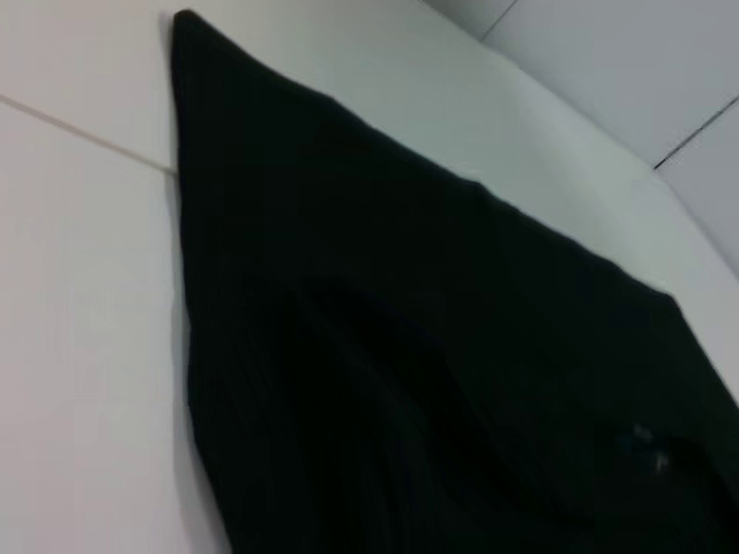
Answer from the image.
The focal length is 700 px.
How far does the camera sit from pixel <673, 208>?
101.7 centimetres
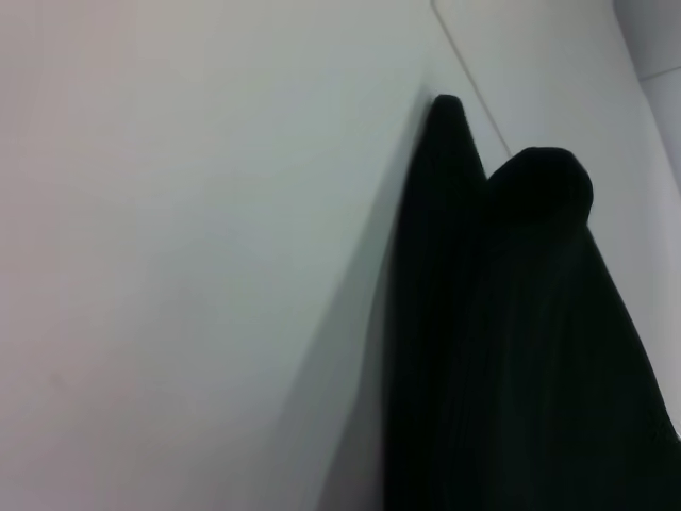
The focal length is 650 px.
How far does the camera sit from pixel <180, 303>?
15.0 centimetres
